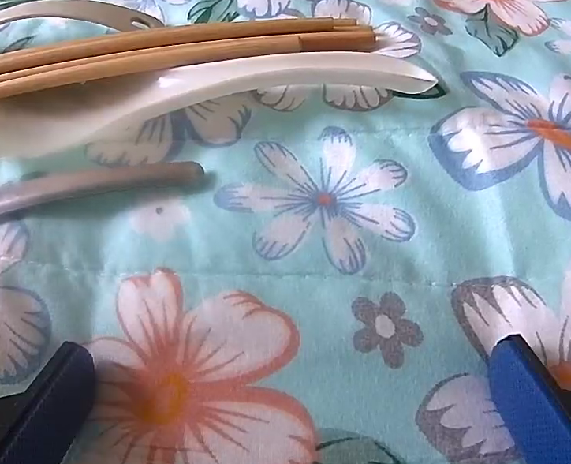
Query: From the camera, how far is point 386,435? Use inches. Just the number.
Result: 3.6
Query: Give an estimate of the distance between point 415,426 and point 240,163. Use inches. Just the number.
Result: 3.6
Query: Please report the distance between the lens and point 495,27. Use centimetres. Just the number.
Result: 17.6
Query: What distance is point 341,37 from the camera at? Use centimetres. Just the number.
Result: 16.5
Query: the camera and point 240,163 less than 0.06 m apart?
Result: no
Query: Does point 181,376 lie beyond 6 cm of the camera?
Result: yes
